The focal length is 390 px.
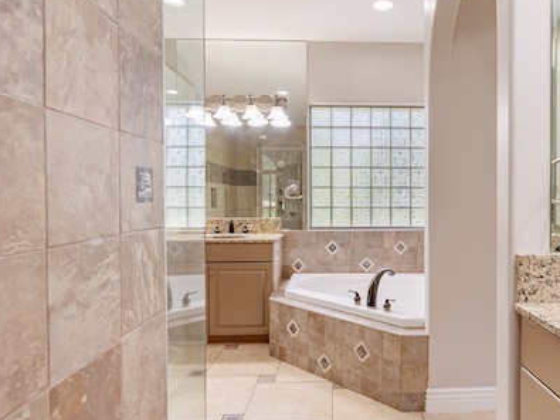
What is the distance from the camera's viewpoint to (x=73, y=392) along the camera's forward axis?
0.81 metres

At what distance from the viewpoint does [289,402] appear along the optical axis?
250cm

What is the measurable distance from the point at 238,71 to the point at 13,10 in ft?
11.9

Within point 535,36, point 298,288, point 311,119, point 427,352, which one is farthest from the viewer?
point 311,119

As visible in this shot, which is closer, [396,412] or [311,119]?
[396,412]

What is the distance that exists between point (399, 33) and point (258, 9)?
1.33m

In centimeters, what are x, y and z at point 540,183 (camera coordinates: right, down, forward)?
(88, -9, 120)

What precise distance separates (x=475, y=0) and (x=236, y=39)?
2.53 meters

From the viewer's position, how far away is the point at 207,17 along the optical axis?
3.58 m

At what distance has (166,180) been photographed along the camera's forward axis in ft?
4.04

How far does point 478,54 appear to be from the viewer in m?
2.14

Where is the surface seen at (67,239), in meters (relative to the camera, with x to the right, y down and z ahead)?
(-0.37, 0.05, 0.79)

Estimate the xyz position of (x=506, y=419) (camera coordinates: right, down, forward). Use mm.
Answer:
(769, 710, 1225)

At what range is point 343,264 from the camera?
3935mm

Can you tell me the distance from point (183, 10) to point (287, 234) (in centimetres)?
289

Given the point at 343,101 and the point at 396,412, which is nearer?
the point at 396,412

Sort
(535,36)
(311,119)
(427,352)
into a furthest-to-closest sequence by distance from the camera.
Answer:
(311,119), (427,352), (535,36)

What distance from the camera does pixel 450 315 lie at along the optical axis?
2188mm

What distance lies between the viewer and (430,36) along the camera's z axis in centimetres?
220

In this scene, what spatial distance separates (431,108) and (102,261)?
194cm

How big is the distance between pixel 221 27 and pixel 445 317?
320 centimetres

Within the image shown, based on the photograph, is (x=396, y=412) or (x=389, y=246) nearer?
(x=396, y=412)

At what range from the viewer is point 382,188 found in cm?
401
